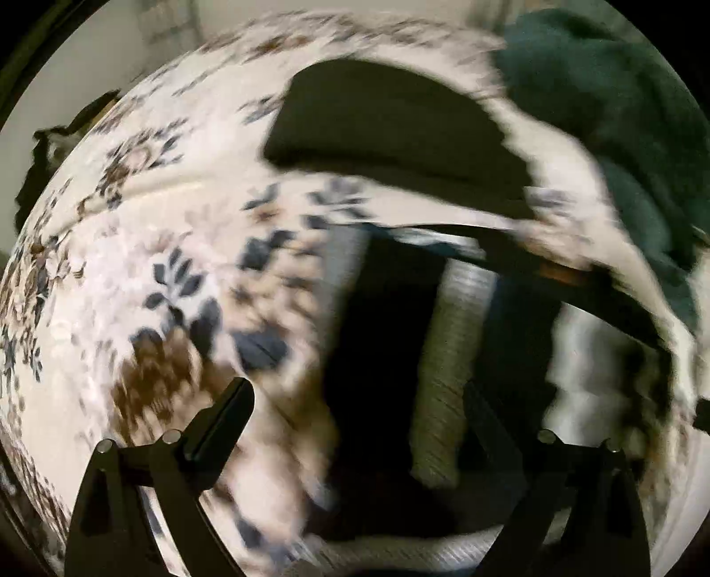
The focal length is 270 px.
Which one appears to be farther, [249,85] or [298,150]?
[249,85]

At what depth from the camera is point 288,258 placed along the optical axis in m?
0.231

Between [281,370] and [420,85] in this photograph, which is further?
[420,85]

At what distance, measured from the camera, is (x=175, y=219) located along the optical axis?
23.4 cm

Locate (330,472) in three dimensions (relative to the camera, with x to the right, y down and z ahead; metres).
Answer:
(-0.021, 0.124, 0.169)

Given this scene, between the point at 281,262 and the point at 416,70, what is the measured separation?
0.402 m

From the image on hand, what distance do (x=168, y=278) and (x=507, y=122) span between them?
51.1 centimetres

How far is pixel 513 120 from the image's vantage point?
0.326 m

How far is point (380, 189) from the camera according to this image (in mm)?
255

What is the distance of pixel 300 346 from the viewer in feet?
0.651

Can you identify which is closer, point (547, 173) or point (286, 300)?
point (286, 300)

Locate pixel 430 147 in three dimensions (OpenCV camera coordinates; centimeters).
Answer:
(7.9, -16.9, 26.1)

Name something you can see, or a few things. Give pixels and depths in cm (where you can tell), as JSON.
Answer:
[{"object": "floral bedspread", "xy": [133, 275], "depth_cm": 21.1}, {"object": "black-and-white striped garment", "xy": [448, 337]}]

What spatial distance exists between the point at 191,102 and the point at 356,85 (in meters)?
0.300

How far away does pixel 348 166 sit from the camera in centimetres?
25.7

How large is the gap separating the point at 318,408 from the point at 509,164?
344 mm

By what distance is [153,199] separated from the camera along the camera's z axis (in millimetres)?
241

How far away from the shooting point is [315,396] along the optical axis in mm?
188
